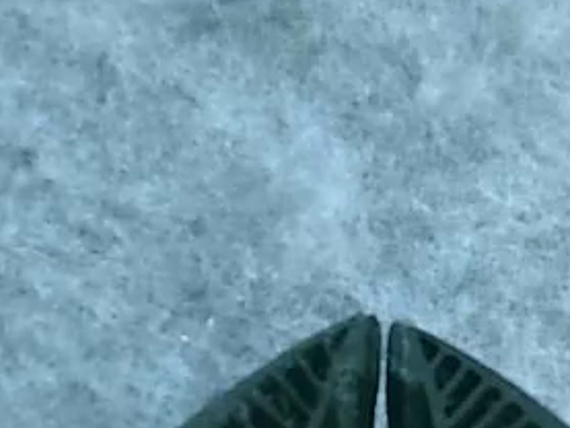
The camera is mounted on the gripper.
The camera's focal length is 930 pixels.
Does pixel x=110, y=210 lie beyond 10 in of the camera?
No.
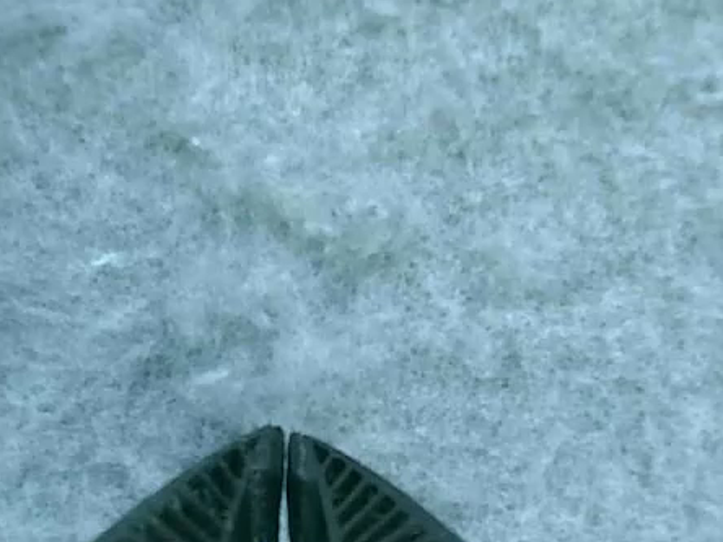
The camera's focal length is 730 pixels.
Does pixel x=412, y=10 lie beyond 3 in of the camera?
Yes.
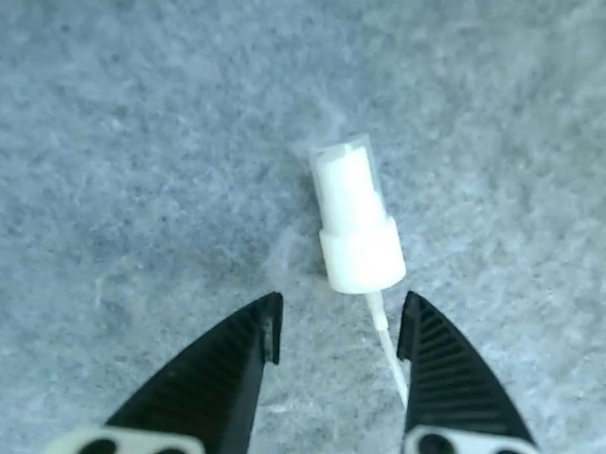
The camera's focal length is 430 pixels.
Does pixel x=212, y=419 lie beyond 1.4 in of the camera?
Yes.
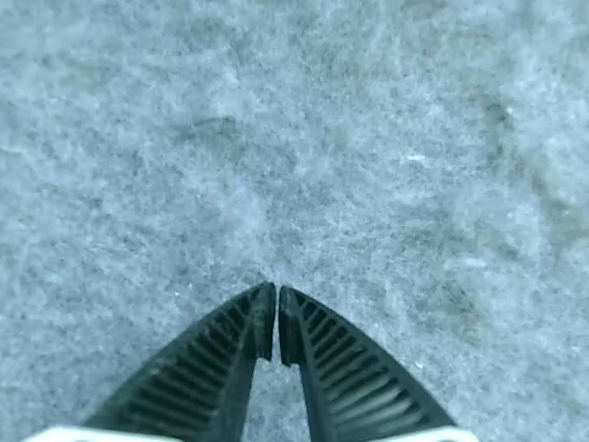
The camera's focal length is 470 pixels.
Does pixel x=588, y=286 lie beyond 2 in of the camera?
Yes.
